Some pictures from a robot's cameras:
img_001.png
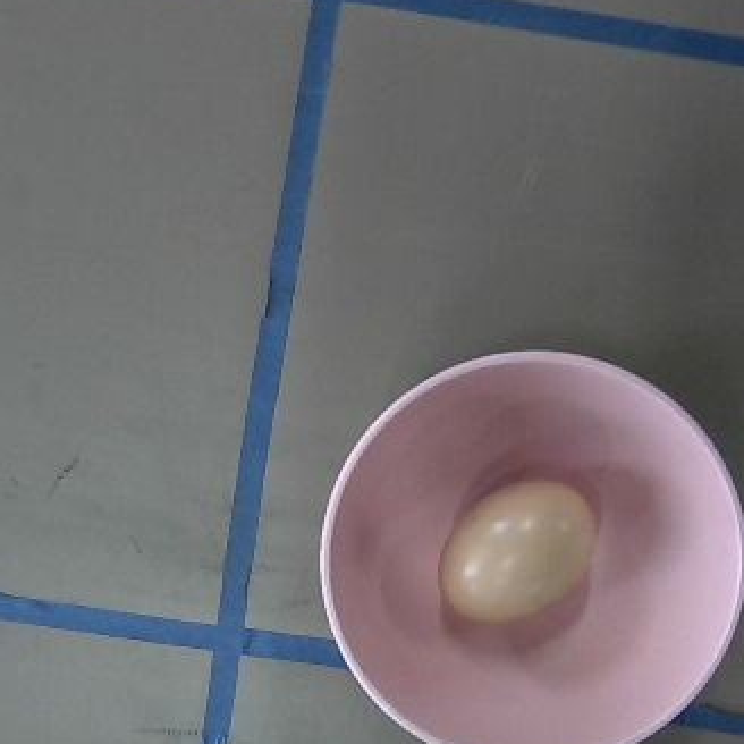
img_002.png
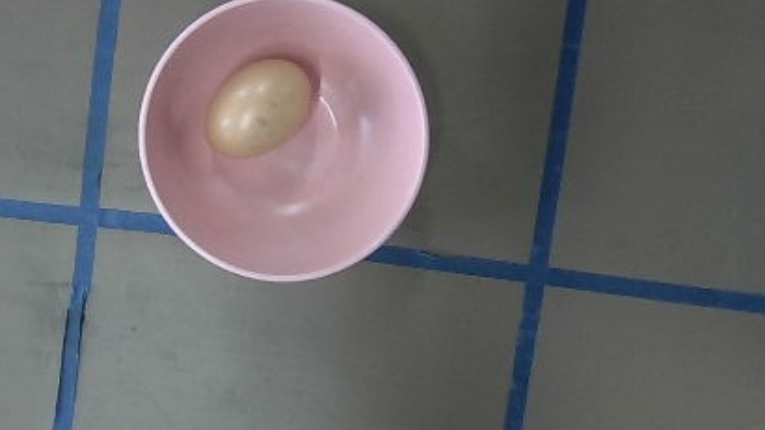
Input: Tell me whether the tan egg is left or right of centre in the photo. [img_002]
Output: Left.
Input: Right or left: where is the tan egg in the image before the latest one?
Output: Right.
